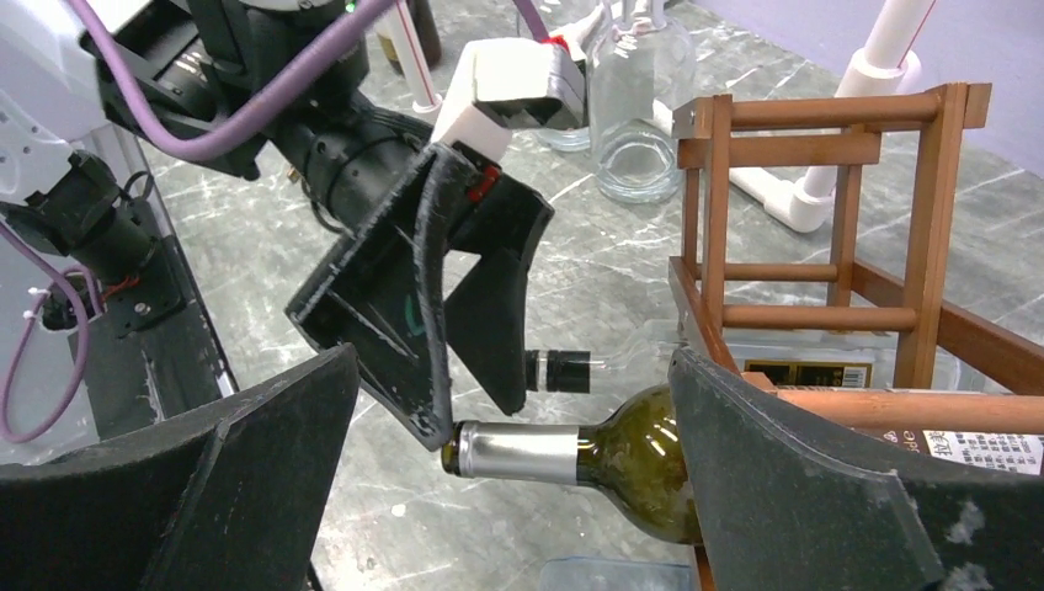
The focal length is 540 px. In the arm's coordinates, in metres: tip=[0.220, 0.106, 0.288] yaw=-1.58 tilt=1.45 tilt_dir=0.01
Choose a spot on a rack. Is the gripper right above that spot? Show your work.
Rack: pixel (911, 313)
Spot straight below the gripper: (555, 475)
Error right in the picture ≈ 0.183 m
Error up in the picture ≈ 0.075 m
Picture right, in the arm's axes = (cos(yaw), sin(yaw)) = (cos(-1.58), sin(-1.58)) = (-0.009, -1.000)
Picture up, in the arm's axes = (-sin(yaw), cos(yaw)) = (1.000, -0.009)
Move = error right × picture right + error up × picture up = 0.183 × (-0.009, -1.000) + 0.075 × (1.000, -0.009) = (0.073, -0.184) m
Goal = tip + move = (0.220, 0.106) + (0.073, -0.184) = (0.293, -0.078) m
Distance to move = √(0.073² + (-0.184)²) = 0.198 m
Lined up (within 0.02 m)? 0.198 ≥ 0.02, so no
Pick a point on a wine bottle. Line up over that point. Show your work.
Wine bottle: pixel (618, 456)
Spot straight below the gripper: (555, 475)
Error right in the picture ≈ 0.030 m
Error up in the picture ≈ 0.006 m
Picture right, in the arm's axes = (cos(yaw), sin(yaw)) = (cos(-1.58), sin(-1.58)) = (-0.009, -1.000)
Picture up, in the arm's axes = (-sin(yaw), cos(yaw)) = (1.000, -0.009)
Move = error right × picture right + error up × picture up = 0.030 × (-0.009, -1.000) + 0.006 × (1.000, -0.009) = (0.006, -0.030) m
Goal = tip + move = (0.220, 0.106) + (0.006, -0.030) = (0.226, 0.076) m
Distance to move = √(0.006² + (-0.030)²) = 0.031 m
Lined up before the move (within 0.02 m)? 0.031 ≥ 0.02, so no
